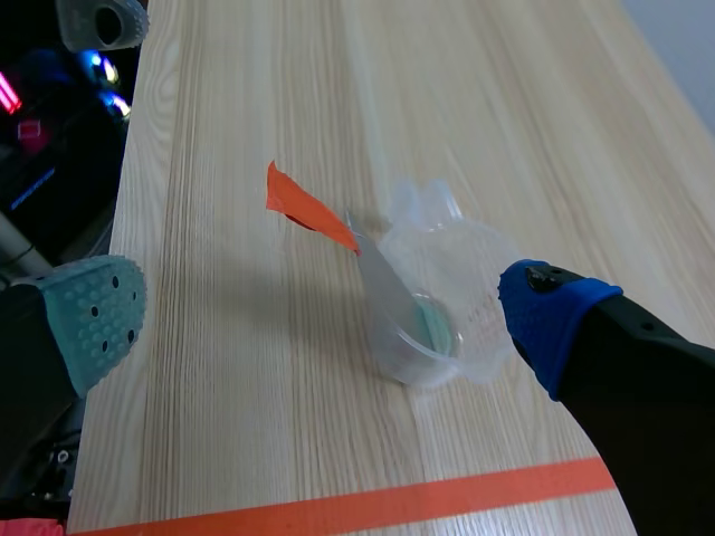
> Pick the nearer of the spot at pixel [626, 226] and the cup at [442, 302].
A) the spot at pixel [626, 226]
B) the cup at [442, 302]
B) the cup at [442, 302]
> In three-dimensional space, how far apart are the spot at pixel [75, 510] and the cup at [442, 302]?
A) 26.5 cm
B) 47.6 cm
A) 26.5 cm
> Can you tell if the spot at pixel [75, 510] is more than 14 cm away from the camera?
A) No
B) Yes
B) Yes
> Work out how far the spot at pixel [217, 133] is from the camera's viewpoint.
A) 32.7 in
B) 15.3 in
B) 15.3 in
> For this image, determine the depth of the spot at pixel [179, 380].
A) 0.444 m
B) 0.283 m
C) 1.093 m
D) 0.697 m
B) 0.283 m
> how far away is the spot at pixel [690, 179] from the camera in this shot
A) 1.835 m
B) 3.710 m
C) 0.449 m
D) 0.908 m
C) 0.449 m
